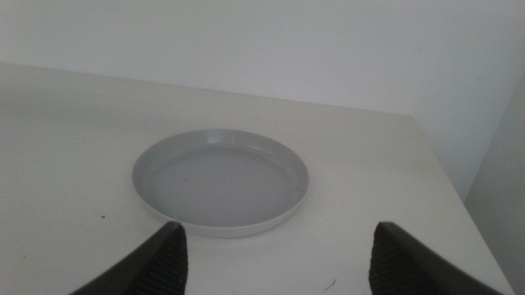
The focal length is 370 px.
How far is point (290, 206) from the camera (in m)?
0.383
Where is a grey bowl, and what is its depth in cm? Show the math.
Position in the image: (221, 179)
Edges: (134, 183), (308, 183)
Size in the image = 308 - 134 = 174 px
True size ≈ 18.3 cm
Depth = focal length · true size / size in the image = 370 · 18.3 / 174 = 38.9 cm
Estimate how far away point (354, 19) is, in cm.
56.9
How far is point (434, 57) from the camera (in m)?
0.585
